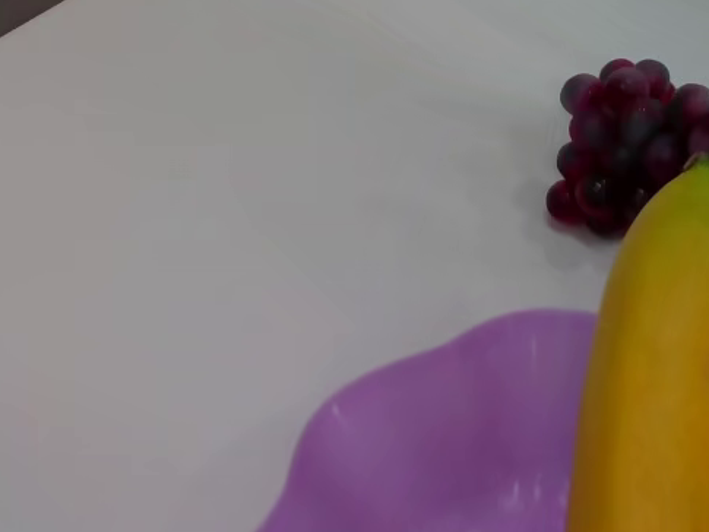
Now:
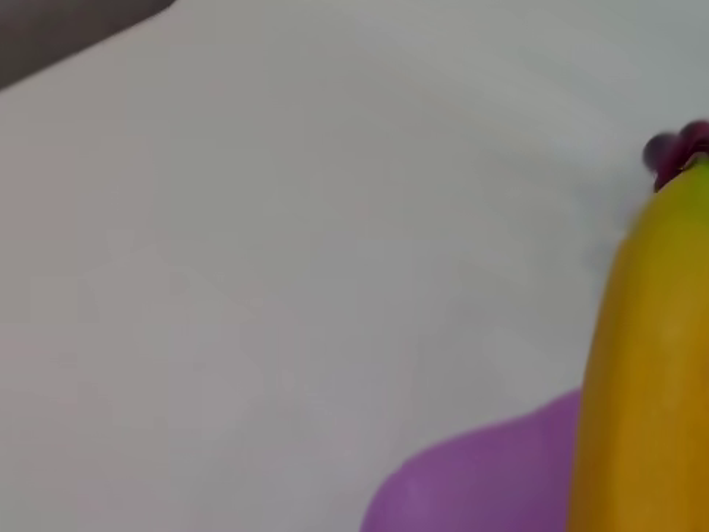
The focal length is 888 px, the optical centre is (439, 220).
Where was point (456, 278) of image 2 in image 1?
[393, 223]
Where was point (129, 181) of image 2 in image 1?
[80, 147]
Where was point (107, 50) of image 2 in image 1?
[52, 18]
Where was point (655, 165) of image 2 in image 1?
[571, 104]
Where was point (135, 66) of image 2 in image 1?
[80, 33]
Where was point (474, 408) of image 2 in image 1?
[410, 342]
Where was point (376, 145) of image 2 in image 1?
[316, 99]
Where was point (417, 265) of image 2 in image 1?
[356, 212]
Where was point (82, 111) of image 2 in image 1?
[32, 81]
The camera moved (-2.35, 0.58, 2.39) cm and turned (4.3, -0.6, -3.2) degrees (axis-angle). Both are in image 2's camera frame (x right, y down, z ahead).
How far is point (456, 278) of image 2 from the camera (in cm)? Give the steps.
Same point in image 1: (393, 223)
Lens distortion: small
Without the rotation = (393, 223) rotated by (-4.3, 0.6, 3.2) degrees = (400, 287)
Shift in x = 400 - 456 = -56 px
Pixels from centre = 400 - 439 = -39 px
Depth = (focal length × move right - pixels from centre × move ahead) / shift = (888 × (-2.35) - (-39) × 2.39) / (-56) = (-2086.8 - (-93.21)) / (-56) = -1993.59 / (-56) = 35.6 cm
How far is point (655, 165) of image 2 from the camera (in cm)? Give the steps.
Same point in image 1: (571, 104)
Lens distortion: small
Without the rotation = (571, 104) rotated by (-4.3, 0.6, 3.2) degrees = (584, 179)
Shift in x = 584 - 655 = -71 px
Pixels from centre = 584 - 439 = 145 px
Depth = (focal length × move right - pixels from centre × move ahead) / shift = (888 × (-2.35) - 145 × 2.39) / (-71) = (-2086.8 - 346.55) / (-71) = -2433.35 / (-71) = 34.3 cm
